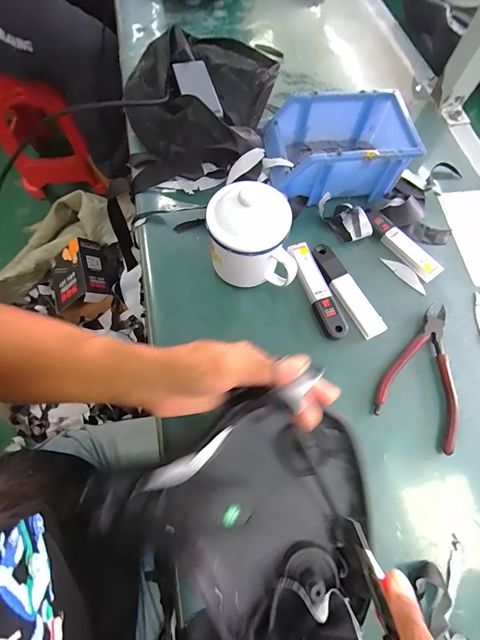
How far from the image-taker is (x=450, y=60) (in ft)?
1.596

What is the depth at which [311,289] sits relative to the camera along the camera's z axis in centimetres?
36.8

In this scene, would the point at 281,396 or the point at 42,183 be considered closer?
the point at 281,396

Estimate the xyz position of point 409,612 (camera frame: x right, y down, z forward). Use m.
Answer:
(0.103, 0.178, 0.191)

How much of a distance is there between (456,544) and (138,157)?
58.1 centimetres

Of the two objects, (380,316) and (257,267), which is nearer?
(257,267)

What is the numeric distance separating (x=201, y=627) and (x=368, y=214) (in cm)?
47.1

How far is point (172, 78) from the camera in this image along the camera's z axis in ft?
1.555

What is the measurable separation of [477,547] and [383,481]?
95 mm

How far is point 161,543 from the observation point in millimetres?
244

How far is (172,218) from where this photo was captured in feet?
1.339

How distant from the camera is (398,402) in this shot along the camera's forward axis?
33.1 centimetres

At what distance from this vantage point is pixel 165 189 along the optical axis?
0.440 meters

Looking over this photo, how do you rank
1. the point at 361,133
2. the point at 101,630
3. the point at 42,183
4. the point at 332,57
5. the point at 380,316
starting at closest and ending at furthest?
the point at 101,630 < the point at 380,316 < the point at 361,133 < the point at 332,57 < the point at 42,183

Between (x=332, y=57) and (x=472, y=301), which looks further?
(x=332, y=57)

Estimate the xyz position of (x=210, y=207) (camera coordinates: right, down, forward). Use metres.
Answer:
(-0.030, -0.113, 0.313)

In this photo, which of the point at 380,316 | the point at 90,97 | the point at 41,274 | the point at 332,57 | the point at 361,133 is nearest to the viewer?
the point at 380,316

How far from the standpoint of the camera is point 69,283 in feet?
2.262

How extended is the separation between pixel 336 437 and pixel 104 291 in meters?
0.600

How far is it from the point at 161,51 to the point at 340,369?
1.684ft

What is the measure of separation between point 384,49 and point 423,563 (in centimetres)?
86.5

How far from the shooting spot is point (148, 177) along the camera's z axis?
42.4cm

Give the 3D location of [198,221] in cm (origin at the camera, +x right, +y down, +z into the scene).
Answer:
(-5.5, -13.0, 41.3)
